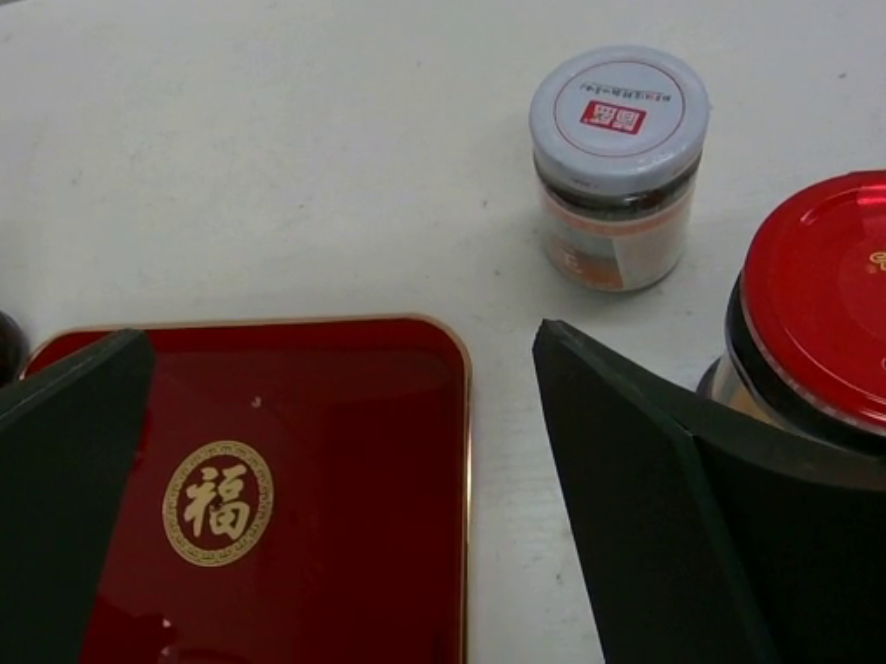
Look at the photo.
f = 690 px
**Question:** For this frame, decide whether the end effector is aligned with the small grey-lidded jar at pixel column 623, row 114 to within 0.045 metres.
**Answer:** No.

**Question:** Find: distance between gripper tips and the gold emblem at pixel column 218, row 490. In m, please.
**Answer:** 0.201 metres.

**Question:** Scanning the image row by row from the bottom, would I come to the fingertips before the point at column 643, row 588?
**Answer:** No.

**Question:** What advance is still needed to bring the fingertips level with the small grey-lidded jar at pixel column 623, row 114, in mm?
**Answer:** 113 millimetres.

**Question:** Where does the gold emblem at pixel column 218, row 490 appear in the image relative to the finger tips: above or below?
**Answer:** Below.

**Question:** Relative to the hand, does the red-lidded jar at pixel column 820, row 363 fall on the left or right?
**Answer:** Right.

